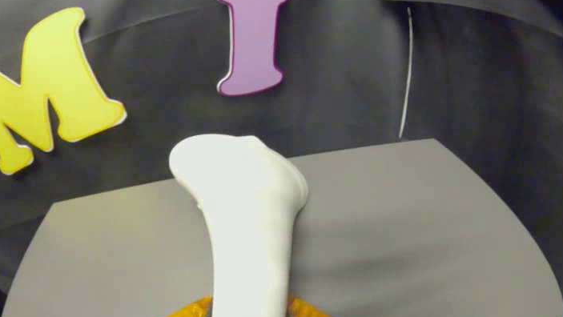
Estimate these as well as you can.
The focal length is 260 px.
How far is the pale grey counter seen at (x=434, y=249) from where the picture was taken?
15.8 centimetres
Give the pixel coordinates of the dark booth wall.
(x=346, y=65)
What's the distance from my viewpoint to the surface at (x=170, y=74)?
43.5 centimetres
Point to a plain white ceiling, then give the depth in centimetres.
not in frame
